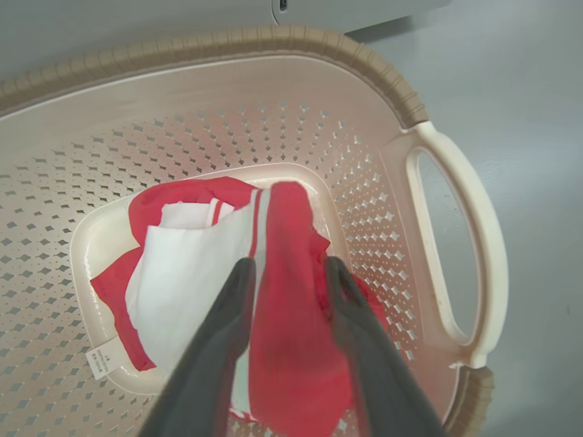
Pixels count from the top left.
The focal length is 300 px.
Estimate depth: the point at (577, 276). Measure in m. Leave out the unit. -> 0.367
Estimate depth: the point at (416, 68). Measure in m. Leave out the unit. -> 0.294
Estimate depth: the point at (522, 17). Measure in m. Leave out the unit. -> 0.325
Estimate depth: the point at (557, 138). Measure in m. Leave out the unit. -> 0.348
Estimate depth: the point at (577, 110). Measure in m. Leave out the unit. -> 0.353
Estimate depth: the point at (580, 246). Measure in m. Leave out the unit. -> 0.366
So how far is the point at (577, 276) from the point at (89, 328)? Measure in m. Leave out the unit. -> 0.544
